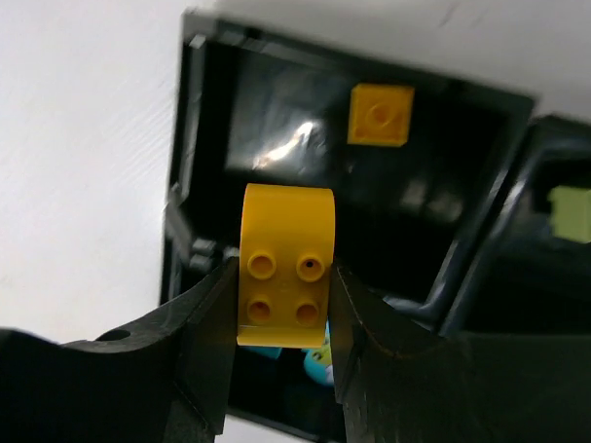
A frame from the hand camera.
From the camera, how far is the lime brick near (577, 213), in mm? No need to be exact.
approximately 216mm
Which of the yellow rounded brick near (287, 269) or the black tray near (188, 132) is the shorter distance from the camera?
the yellow rounded brick
What distance separates the orange square brick near (380, 114) from the camera, in mm? No need to be exact.
approximately 220mm
Out of the point at (216, 366) and the point at (339, 192), which is closer in?
the point at (216, 366)
Need the closer of the point at (387, 73) and the point at (274, 2) to the camera.
the point at (387, 73)
